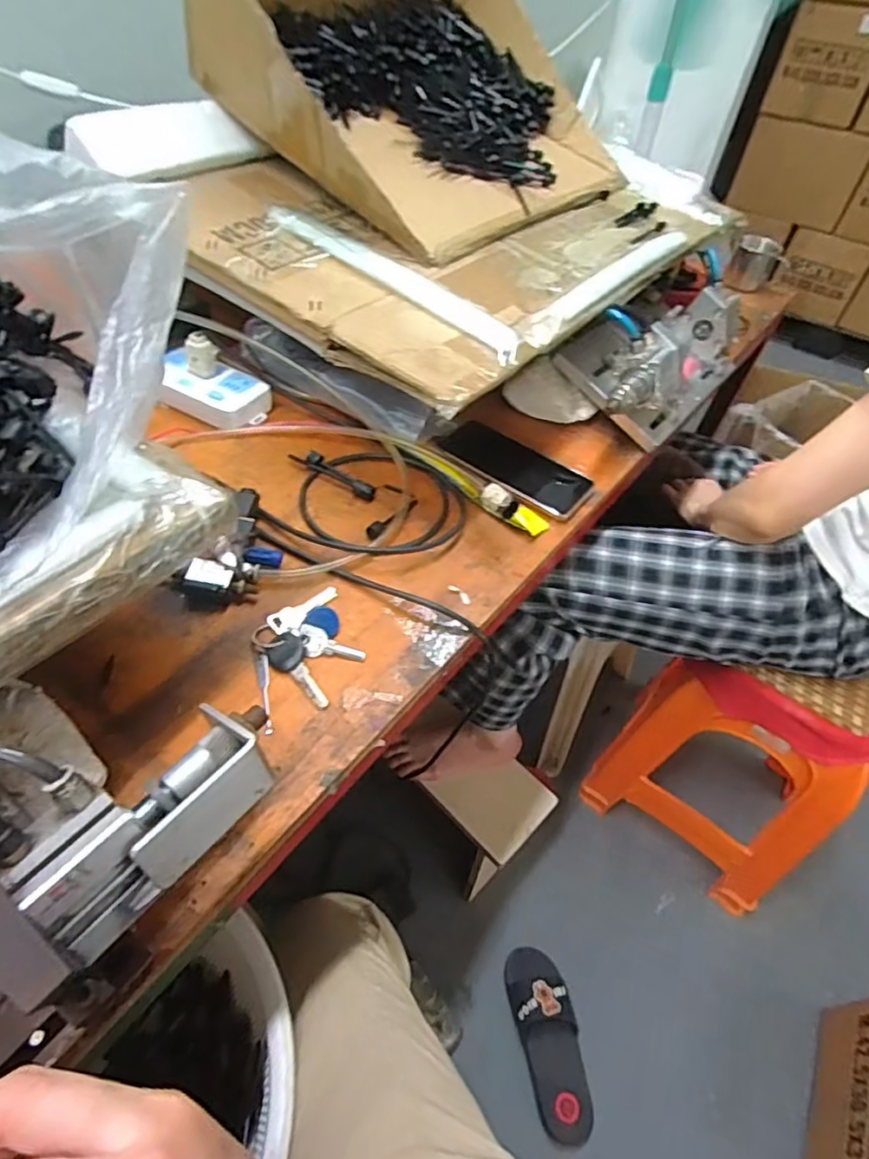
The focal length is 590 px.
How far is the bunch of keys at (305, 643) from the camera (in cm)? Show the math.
Edges: (261, 700), (365, 653)
True size ≈ 8.7 cm
Apparent size = sqrt((365 - 261)^2 + (700 - 653)^2) = 114 px
Distance = focal length * true size / apparent size = 590 * 8.7 / 114 = 45.0 cm
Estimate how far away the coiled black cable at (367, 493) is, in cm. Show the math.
Edges: (257, 509), (467, 516)
True size ≈ 20.4 cm
Apparent size = sqrt((467 - 257)^2 + (516 - 509)^2) = 210 px
Distance = focal length * true size / apparent size = 590 * 20.4 / 210 = 57.3 cm
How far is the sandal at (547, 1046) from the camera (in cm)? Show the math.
Edges: (523, 946), (578, 1148)
True size ≈ 31.3 cm
Apparent size = sqrt((578 - 523)^2 + (1148 - 946)^2) = 209 px
Distance = focal length * true size / apparent size = 590 * 31.3 / 209 = 88.4 cm
